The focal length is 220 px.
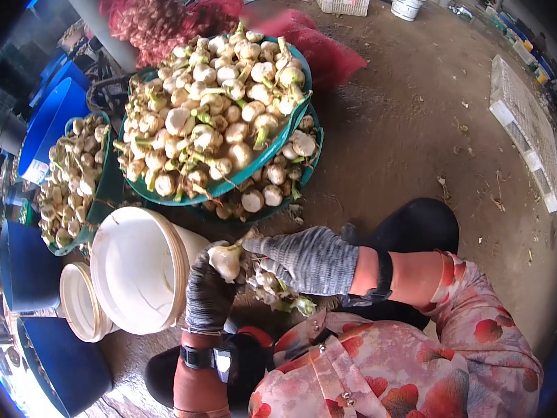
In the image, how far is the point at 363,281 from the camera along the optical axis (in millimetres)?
246

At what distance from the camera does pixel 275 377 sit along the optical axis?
0.765 feet

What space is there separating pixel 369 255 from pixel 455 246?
21.6 cm

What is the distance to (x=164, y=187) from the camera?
0.414 meters

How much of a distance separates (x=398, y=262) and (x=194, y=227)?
2.605 ft

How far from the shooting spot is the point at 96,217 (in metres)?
0.445

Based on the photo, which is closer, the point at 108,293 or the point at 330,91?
the point at 108,293

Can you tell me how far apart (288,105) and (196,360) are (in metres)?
0.502

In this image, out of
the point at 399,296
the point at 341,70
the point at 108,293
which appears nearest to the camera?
the point at 399,296

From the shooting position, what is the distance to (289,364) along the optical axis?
0.821 feet

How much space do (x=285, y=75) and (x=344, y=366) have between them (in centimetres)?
51.6

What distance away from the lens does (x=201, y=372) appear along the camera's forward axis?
9.55 inches

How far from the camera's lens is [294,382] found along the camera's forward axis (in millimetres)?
210

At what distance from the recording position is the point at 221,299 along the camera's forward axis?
1.023 feet

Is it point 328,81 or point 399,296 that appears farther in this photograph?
point 328,81

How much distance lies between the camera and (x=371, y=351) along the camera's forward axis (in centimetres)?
20.7

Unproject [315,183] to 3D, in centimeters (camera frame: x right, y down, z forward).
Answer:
(13.5, -9.3, 77.3)

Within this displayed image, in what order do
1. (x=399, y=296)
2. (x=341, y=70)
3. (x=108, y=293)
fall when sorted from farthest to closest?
(x=341, y=70), (x=108, y=293), (x=399, y=296)

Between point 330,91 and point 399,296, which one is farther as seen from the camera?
point 330,91

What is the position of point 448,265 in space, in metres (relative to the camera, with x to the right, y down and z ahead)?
(0.249, 0.082, 0.233)

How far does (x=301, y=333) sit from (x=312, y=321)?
0.109 feet

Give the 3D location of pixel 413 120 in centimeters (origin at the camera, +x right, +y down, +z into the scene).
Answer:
(63.8, -42.5, 80.3)

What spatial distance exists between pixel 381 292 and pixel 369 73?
108.1 cm
